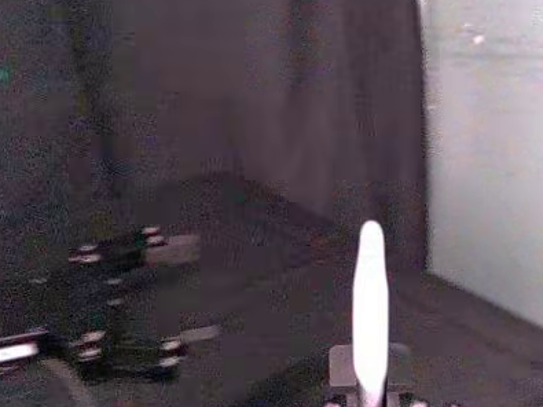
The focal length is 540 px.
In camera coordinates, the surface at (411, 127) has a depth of 0.828 m.
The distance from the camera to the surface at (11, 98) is 0.697 m.
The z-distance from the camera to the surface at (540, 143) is 0.703 m.
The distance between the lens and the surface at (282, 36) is 0.793 m.
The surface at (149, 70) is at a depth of 0.763 m.
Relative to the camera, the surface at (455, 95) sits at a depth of 0.799 m.
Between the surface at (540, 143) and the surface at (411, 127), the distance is 0.198 m.
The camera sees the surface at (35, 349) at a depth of 0.330 m.
